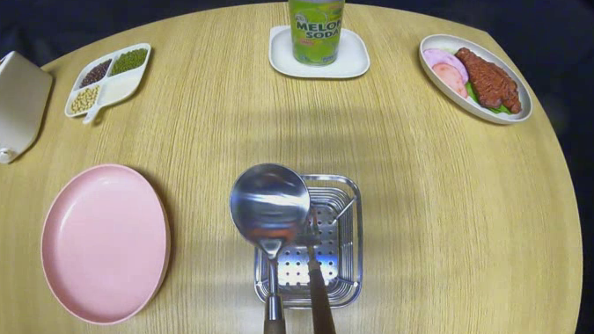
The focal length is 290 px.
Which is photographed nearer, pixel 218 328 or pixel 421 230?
pixel 218 328

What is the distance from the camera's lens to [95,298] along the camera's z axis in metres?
0.250

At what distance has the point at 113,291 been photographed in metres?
0.256

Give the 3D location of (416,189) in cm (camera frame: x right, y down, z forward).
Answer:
(13.3, 2.2, 30.3)

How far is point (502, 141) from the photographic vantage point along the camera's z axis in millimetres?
332

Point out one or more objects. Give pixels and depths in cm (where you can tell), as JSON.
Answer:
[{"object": "fork", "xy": [324, 319]}, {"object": "soda bottle", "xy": [315, 13]}, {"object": "spoon", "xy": [270, 204], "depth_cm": 14.5}, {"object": "white toaster", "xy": [3, 107]}, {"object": "wire cutlery holder", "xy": [346, 261]}, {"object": "pink plate", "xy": [106, 243], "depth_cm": 28.0}]

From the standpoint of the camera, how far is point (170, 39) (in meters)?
0.443

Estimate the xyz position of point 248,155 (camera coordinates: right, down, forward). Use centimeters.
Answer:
(-5.4, -1.7, 32.6)

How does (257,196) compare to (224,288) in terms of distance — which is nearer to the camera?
(257,196)

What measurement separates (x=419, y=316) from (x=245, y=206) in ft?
0.786

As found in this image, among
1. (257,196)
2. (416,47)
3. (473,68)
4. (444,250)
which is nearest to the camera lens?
(257,196)

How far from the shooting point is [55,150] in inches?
13.90

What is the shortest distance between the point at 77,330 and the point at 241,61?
48.9 centimetres

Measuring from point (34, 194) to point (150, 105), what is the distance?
0.826ft

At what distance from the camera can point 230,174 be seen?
31.6cm

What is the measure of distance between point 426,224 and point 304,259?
14.0cm

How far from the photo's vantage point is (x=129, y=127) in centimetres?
35.6

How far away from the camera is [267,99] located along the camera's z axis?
0.360m
